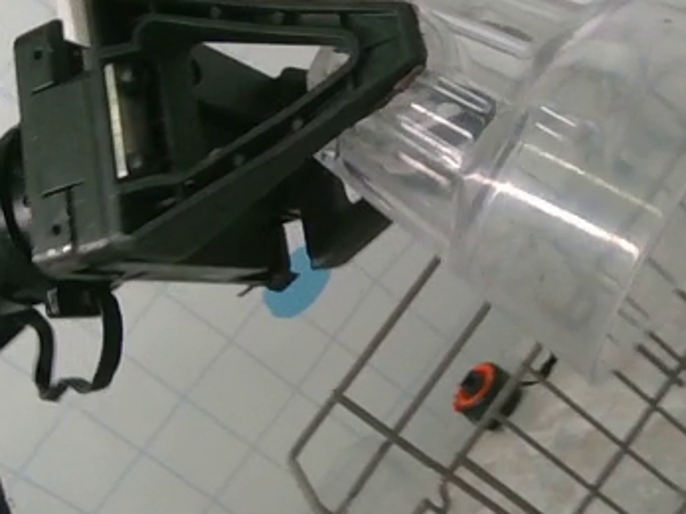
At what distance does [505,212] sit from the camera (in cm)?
15.6

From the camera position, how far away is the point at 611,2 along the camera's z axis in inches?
6.16

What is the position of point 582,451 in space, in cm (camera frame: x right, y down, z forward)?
(17.8, 14.5, 57.4)

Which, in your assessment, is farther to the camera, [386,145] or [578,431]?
[578,431]

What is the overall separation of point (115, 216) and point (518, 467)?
522 millimetres

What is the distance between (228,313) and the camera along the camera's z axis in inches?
29.97

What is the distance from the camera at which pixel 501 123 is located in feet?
0.515

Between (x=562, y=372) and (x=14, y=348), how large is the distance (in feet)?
1.610

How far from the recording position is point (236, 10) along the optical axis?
17.8 cm

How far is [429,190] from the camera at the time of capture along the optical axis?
0.169m

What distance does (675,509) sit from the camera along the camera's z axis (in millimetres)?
471

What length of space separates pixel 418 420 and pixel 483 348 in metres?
0.100

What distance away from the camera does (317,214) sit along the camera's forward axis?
0.819 ft

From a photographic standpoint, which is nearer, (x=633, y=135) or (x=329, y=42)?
(x=633, y=135)

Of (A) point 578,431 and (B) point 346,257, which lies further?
(A) point 578,431

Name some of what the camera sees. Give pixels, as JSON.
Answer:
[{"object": "clear cup", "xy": [562, 153]}]

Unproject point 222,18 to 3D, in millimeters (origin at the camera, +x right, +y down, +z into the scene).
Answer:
(-28, -56, 179)

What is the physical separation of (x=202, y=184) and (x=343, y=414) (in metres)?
0.650
